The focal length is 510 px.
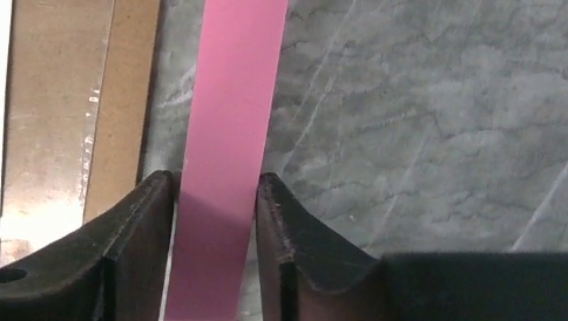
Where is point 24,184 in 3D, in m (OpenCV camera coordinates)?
(-0.079, 0.007, 0.148)

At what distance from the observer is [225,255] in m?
0.139

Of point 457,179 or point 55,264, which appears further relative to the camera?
point 457,179

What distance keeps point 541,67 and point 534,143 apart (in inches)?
0.88

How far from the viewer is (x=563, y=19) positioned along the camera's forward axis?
0.147 metres

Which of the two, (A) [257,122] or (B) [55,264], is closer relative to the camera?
(B) [55,264]

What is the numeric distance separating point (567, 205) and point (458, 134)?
0.134 feet

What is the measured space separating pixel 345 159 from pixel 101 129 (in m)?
0.073

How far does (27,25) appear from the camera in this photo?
5.34 inches

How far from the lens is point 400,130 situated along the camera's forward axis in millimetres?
153

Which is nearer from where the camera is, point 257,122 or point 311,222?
point 311,222

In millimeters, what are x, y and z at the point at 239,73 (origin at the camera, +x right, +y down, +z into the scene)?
(-11, -22, 126)

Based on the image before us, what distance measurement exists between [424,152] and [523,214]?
0.037m

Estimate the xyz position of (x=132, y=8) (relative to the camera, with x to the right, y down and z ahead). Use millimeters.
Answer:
(-43, -43, 137)

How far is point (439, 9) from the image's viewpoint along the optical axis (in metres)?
0.144

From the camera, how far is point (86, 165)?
0.488ft

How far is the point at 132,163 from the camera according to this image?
0.149m

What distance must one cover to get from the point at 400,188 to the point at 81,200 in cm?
9.7

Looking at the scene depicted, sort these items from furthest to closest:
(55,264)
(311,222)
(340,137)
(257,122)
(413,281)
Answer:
(340,137)
(257,122)
(311,222)
(55,264)
(413,281)

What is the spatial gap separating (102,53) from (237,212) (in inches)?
2.34

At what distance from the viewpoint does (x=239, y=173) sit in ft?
0.438

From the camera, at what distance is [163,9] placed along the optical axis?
0.138 metres

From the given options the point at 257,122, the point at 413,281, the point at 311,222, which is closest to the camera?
the point at 413,281
